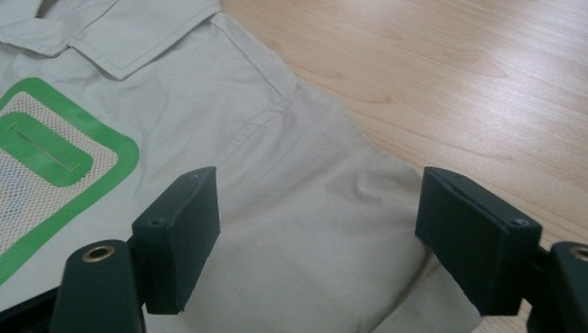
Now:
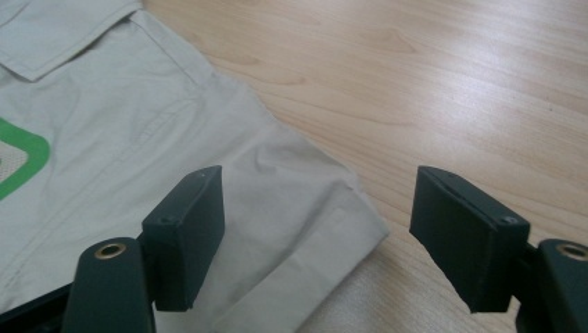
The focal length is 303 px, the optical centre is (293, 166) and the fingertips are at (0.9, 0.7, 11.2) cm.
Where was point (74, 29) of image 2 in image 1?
[158, 29]
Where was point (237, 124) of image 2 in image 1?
[331, 143]
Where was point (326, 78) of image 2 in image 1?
[413, 99]
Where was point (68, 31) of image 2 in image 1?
[153, 30]
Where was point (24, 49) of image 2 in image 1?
[112, 46]
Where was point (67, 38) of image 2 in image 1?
[151, 37]
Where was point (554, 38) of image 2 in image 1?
out of view
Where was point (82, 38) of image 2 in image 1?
[166, 38]
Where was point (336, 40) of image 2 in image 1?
[420, 59]
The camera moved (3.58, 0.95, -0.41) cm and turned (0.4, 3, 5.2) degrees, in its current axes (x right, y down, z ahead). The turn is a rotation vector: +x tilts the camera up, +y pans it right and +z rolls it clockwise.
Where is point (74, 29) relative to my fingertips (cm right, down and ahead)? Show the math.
In image 1: (158, 29)
Lens distortion: small
Without the rotation = (158, 29) rotated by (-0.4, -3, -5.2) degrees = (127, 42)
Parallax in x = 127 - 74 = 53 px
Pixels from centre = 127 - 293 = -166 px
Depth = (focal length * move right - pixels from centre * move ahead) / parallax = (303 * 3.58 - (-166) * (-0.41)) / 53 = (1084.74 - 68.06) / 53 = 1016.68 / 53 = 19.2 cm
Right of the camera: about -14.1 cm
Down from the camera: about -8.7 cm
Offset = (right, down, depth) - fingertips = (-14.1, -8.7, 19.2) - (0.9, 0.7, 11.2) = (-15.0, -9.4, 8.0) cm
Between the fingers? no
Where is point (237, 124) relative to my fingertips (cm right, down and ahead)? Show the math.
In image 1: (331, 143)
Lens distortion: small
Without the rotation = (331, 143) rotated by (-0.4, -3, -5.2) degrees = (313, 143)
Parallax in x = 313 - 237 = 76 px
Pixels from centre = 313 - 293 = 20 px
Depth = (focal length * move right - pixels from centre * move ahead) / parallax = (303 * 3.58 - 20 * (-0.41)) / 76 = (1084.74 - (-8.2)) / 76 = 1092.94 / 76 = 14.4 cm
Right of the camera = (x - centre x) * depth / focal length = (237 - 293) * 14.4 / 303 = -2.7 cm
Down from the camera = (y - centre y) * depth / focal length = (124 - 166) * 14.4 / 303 = -2.0 cm
Offset = (right, down, depth) - fingertips = (-2.7, -2.0, 14.4) - (0.9, 0.7, 11.2) = (-3.6, -2.7, 3.2) cm
Between the fingers? no
